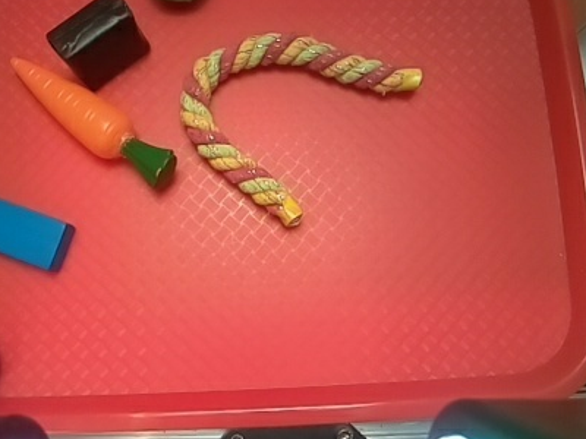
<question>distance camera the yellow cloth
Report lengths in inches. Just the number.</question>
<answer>can't see any yellow cloth</answer>
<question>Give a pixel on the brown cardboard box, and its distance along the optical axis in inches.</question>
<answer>brown cardboard box not found</answer>
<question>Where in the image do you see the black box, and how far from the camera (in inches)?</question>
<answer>(98,40), 10.5 inches</answer>
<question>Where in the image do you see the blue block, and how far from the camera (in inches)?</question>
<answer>(18,231), 10.3 inches</answer>
